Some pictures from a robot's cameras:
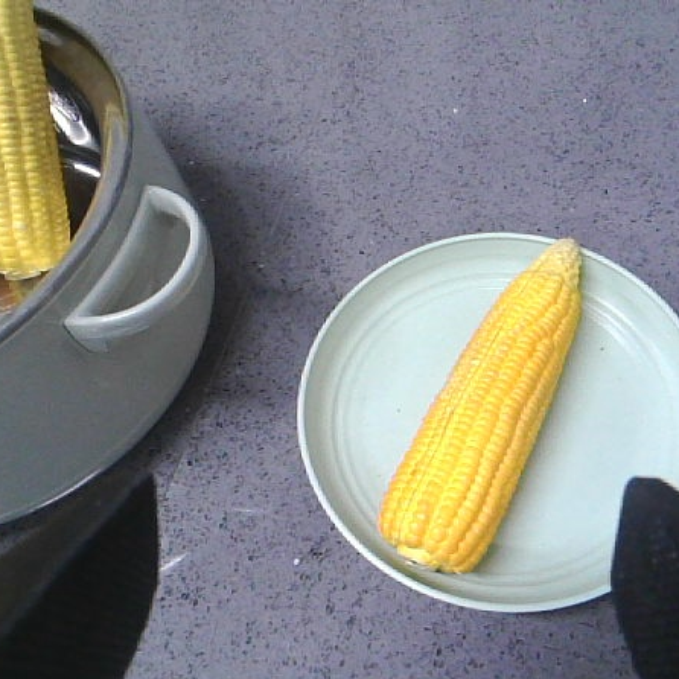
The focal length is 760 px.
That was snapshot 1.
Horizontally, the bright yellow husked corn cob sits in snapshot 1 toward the right.
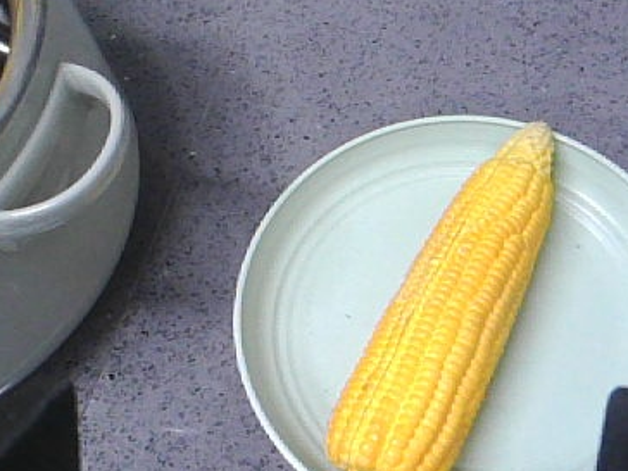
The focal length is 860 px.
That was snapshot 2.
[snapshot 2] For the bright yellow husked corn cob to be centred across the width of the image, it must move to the left.
